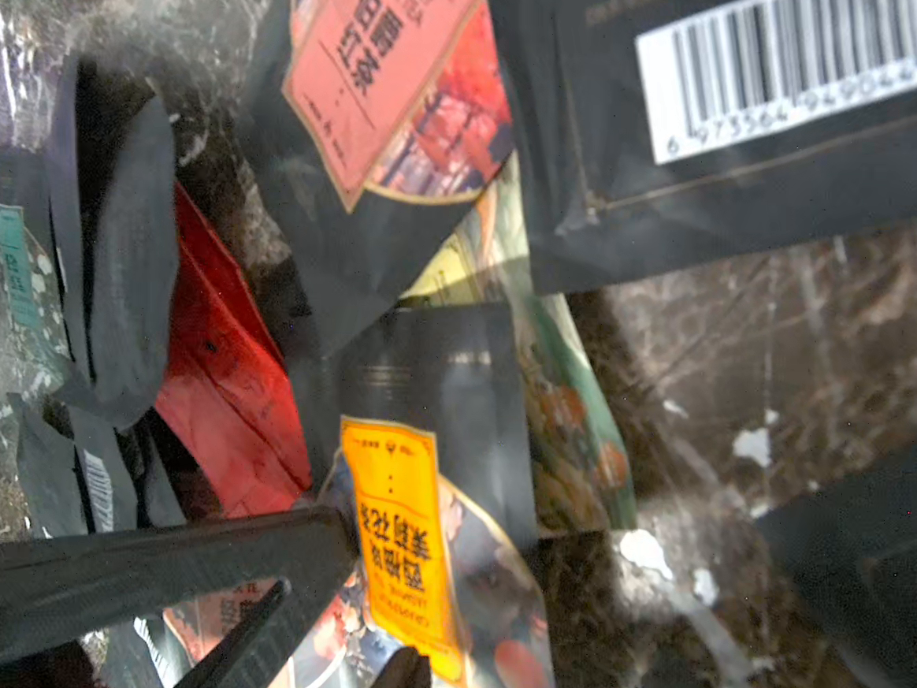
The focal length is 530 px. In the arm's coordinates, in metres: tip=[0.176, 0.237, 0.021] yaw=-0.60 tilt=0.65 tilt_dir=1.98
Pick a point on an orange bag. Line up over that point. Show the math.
Orange bag: pixel (401, 533)
Spot straight below the gripper: (537, 655)
Gap right in the picture ≈ -0.035 m
Gap up in the picture ≈ 0.014 m
Picture right, in the arm's axes = (cos(yaw), sin(yaw)) = (cos(-0.60), sin(-0.60)) = (0.825, -0.565)
Picture up, in the arm's axes = (-sin(yaw), cos(yaw)) = (0.565, 0.825)
Move = gap right · picture right + gap up · picture up = -0.035 · (0.825, -0.565) + 0.014 · (0.565, 0.825) = (-0.021, 0.031) m
Target = tip + move = (0.176, 0.237) + (-0.021, 0.031) = (0.155, 0.268) m
Length of the move = √((-0.021)² + 0.031²) = 0.037 m
Already lined up (within 0.02 m)? 0.037 ≥ 0.02, so no
